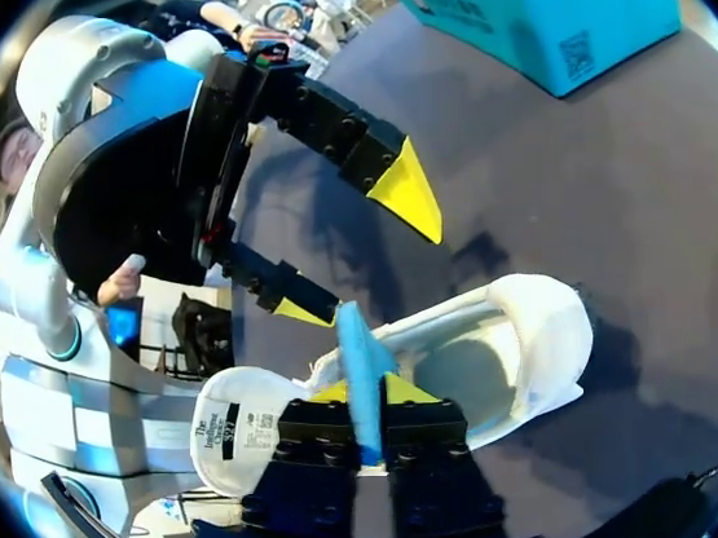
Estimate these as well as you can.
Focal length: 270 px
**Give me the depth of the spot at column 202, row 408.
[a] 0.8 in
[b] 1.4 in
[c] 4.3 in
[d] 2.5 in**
c

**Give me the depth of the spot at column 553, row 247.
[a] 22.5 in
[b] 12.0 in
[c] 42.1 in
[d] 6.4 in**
d

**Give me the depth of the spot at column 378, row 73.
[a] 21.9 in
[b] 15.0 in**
b

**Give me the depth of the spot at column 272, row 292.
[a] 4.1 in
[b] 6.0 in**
b

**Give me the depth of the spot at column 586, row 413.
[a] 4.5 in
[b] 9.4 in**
a

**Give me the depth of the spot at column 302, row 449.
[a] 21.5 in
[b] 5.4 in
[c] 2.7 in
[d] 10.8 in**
c

